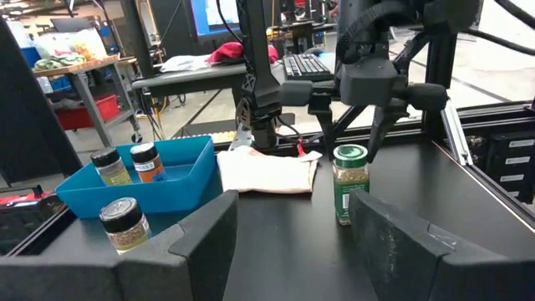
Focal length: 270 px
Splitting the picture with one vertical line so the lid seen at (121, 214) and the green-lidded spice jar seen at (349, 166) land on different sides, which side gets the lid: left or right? left
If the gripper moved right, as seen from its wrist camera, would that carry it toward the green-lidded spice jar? yes
